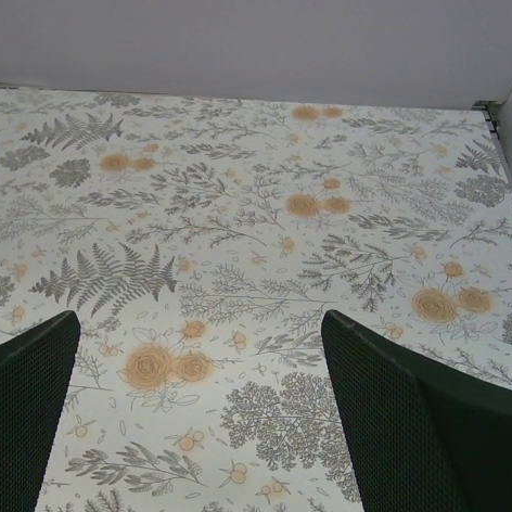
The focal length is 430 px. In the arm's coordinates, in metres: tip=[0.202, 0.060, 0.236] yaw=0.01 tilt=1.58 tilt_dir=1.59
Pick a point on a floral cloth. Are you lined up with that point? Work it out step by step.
Floral cloth: pixel (199, 227)
Going straight down, the gripper lands at: (222, 484)
Offset right in the image ~ -0.022 m
Offset up in the image ~ 0.273 m
Image right, in the arm's axes = (cos(yaw), sin(yaw)) = (cos(0.01), sin(0.01)) = (1.000, 0.010)
Image up, in the arm's axes = (-sin(yaw), cos(yaw)) = (-0.010, 1.000)
Move = offset right * image right + offset up * image up = -0.022 * (1.000, 0.010) + 0.273 * (-0.010, 1.000) = (-0.025, 0.273) m
Goal = tip + move = (0.202, 0.060) + (-0.025, 0.273) = (0.177, 0.333) m
Length of the move = sqrt((-0.025)**2 + 0.273**2) = 0.274 m
Lined up (within 0.02 m)? 0.274 >= 0.02, so no
